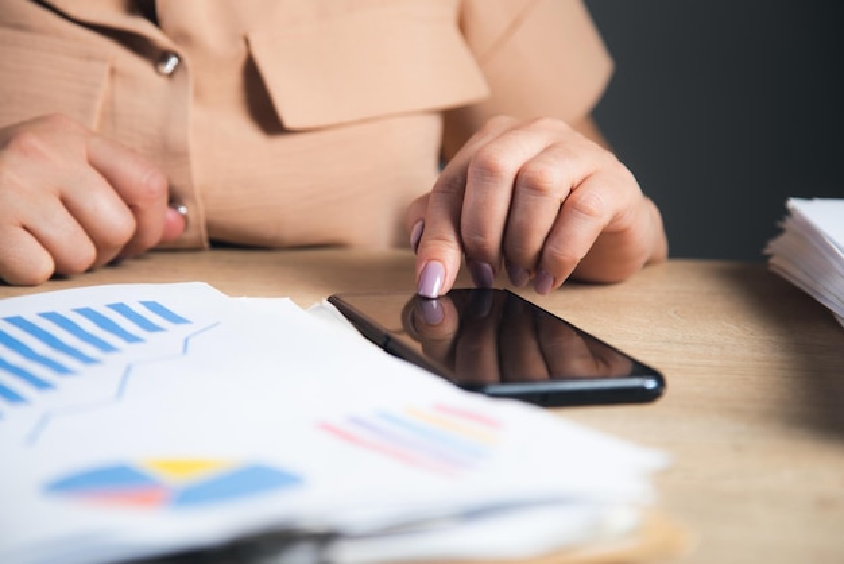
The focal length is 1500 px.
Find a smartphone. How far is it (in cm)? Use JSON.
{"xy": [502, 346], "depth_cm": 57.8}
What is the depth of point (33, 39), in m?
0.847
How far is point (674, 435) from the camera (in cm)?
52.5
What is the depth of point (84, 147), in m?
0.750
